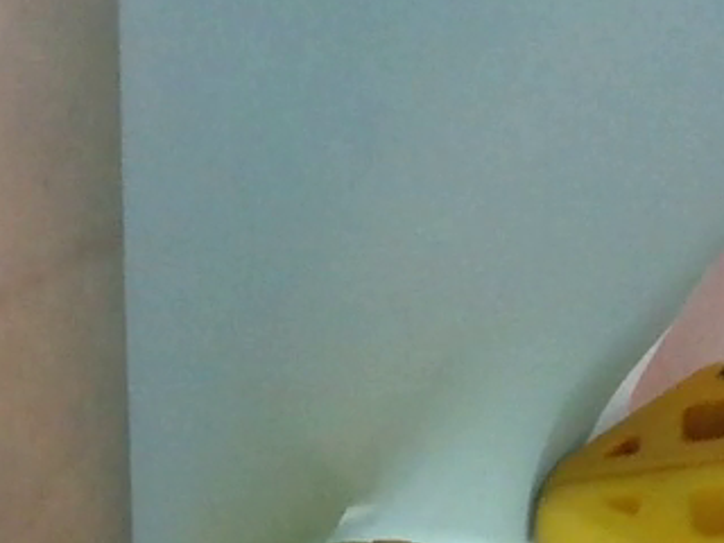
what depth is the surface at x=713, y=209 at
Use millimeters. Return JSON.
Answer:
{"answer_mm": 158}
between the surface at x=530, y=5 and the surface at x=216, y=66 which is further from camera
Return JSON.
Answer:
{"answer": "surface at x=530, y=5"}
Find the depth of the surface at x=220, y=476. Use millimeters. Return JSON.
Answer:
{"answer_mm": 91}
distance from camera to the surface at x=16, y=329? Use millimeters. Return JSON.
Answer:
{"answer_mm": 71}
